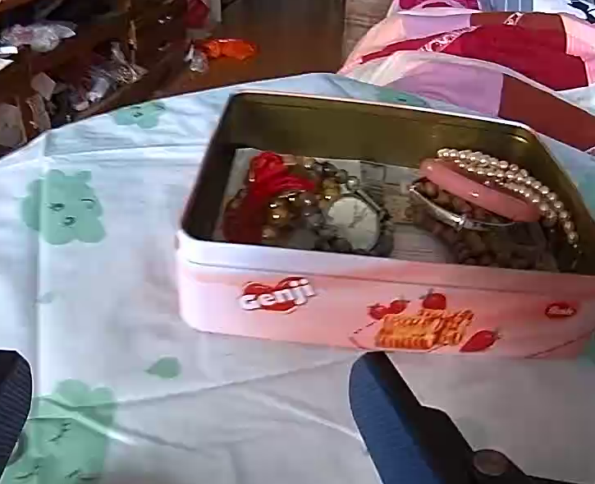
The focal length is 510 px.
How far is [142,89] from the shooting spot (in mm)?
1716

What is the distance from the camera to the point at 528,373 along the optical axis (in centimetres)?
20.4

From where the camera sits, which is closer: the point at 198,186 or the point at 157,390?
the point at 157,390

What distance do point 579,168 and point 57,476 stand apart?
1.225 ft

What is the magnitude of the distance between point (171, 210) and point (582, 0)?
152.5 centimetres

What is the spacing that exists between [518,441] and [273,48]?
97.95 inches

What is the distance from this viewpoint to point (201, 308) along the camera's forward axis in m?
0.200

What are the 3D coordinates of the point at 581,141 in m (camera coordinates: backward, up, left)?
(-0.508, 0.107, -0.333)

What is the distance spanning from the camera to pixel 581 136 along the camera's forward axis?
1.680 ft

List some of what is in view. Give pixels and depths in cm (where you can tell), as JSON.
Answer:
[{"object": "red cord", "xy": [268, 175]}, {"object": "lidless tin", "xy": [396, 306], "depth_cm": 19.4}, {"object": "wristwatch", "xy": [356, 215], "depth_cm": 25.0}, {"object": "pearl strand", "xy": [506, 177]}]

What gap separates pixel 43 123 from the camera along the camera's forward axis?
4.211 ft

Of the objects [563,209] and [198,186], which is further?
[563,209]

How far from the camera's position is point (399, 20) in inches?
38.51

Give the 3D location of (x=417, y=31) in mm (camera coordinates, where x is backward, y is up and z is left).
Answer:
(-898, 394, -245)

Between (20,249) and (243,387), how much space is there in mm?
133

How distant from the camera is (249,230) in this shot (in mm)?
244

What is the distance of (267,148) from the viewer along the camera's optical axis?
32.0cm

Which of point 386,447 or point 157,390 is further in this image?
point 157,390
